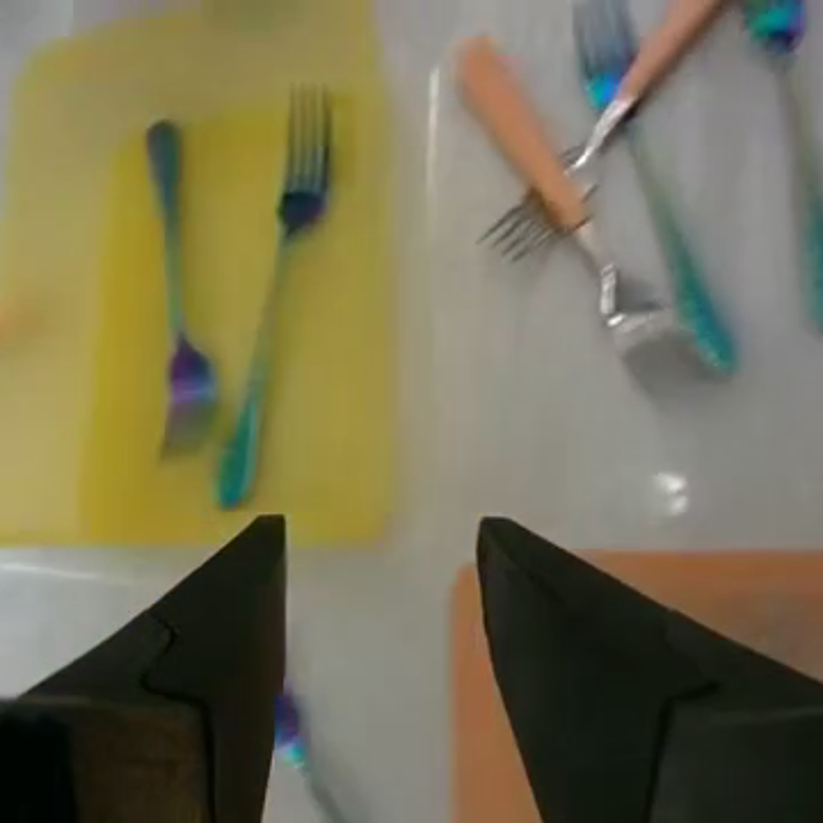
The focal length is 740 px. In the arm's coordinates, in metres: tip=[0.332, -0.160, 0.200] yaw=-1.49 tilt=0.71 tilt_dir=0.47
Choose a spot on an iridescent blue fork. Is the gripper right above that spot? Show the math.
Iridescent blue fork: pixel (821, 225)
Going straight down, the gripper lands at: (504, 608)
Offset right in the picture ≈ 0.133 m
Offset up in the picture ≈ 0.141 m
Picture right, in the arm's axes = (cos(yaw), sin(yaw)) = (cos(-1.49), sin(-1.49)) = (0.081, -0.997)
Picture up, in the arm's axes = (-sin(yaw), cos(yaw)) = (0.997, 0.081)
Move = offset right × picture right + offset up × picture up = 0.133 × (0.081, -0.997) + 0.141 × (0.997, 0.081) = (0.151, -0.121) m
New position = tip + move = (0.332, -0.160) + (0.151, -0.121) = (0.483, -0.281) m
Distance to move = √(0.151² + (-0.121)²) = 0.193 m
Lined up (within 0.02 m)? 0.193 ≥ 0.02, so no
